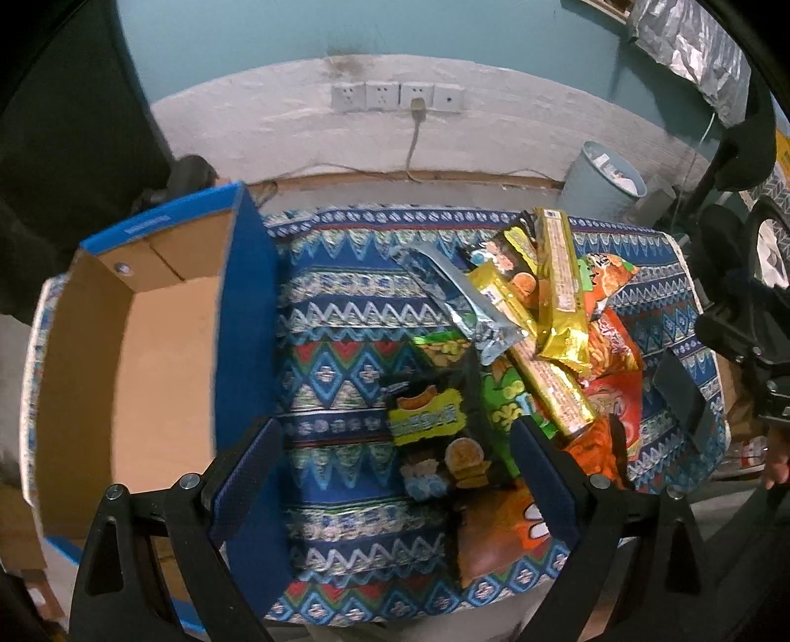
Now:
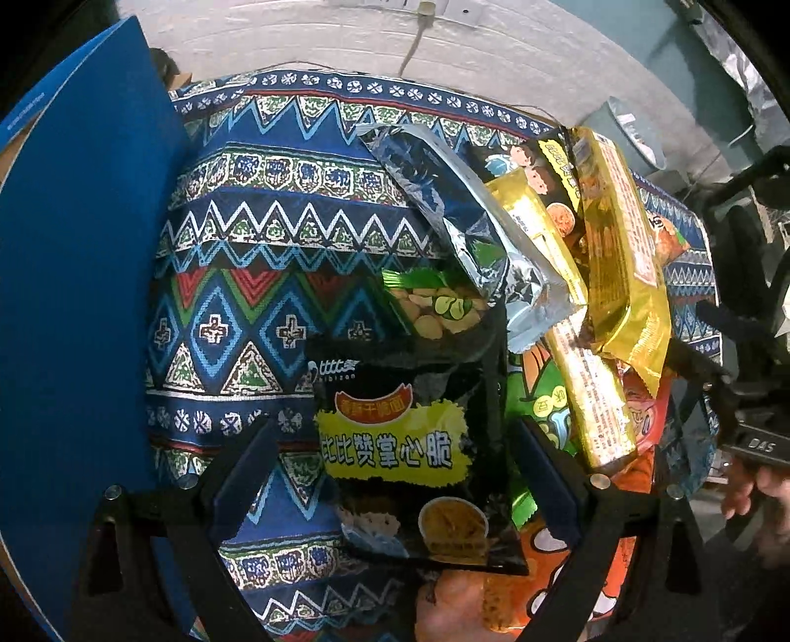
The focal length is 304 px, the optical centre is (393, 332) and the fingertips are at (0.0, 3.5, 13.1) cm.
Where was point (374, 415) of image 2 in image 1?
[418, 404]
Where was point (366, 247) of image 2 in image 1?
[405, 324]
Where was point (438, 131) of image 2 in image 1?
[439, 240]
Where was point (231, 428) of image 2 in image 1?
[338, 428]
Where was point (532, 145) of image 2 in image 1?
[500, 236]
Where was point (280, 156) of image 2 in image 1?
[347, 273]
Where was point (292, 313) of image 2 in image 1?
[369, 364]
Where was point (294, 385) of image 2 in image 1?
[374, 403]
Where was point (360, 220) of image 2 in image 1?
[400, 308]
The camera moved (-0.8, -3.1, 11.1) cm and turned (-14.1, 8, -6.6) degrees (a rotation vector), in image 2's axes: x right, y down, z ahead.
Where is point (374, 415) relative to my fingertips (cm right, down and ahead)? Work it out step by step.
Same point in image 1: (418, 404)
Lens distortion: small
Corrected for the turn = (418, 404) rotated by (14.1, -8, 6.6) degrees = (371, 328)
Shift in y = 328 - 415 = -87 px
Pixels from centre = 328 - 332 = -4 px
Depth = (focal length * move down - pixels from centre * move ahead) / shift = (304 * (-3.1) - (-4) * 11.1) / (-87) = (-942.4 - (-44.4)) / (-87) = -898 / (-87) = 10.3 cm
Right of the camera = (x - centre x) * depth / focal length = (374 - 393) * 10.3 / 304 = -0.6 cm
Down from the camera = (y - centre y) * depth / focal length = (415 - 332) * 10.3 / 304 = 2.8 cm
From the fingertips = (right, down, depth) - fingertips = (-0.6, 2.8, 10.3) - (0.0, 3.5, 13.1) = (-0.6, -0.7, -2.8) cm
If I closed now, would that point be between the fingertips? maybe
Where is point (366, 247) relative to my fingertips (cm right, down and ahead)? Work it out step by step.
Same point in image 1: (405, 324)
Lens distortion: small
Corrected for the turn = (405, 324) rotated by (14.1, -8, 6.6) degrees = (367, 246)
Shift in x = 367 - 366 = 1 px, too small to triangulate
Depth ≈ 15.4 cm
Right of the camera ≈ -1.4 cm
Down from the camera ≈ -4.5 cm
From the fingertips = (right, down, depth) - fingertips = (-1.4, -4.5, 15.4) - (0.0, 3.5, 13.1) = (-1.4, -8.0, 2.3) cm
If I closed now, would that point be between the fingertips? no
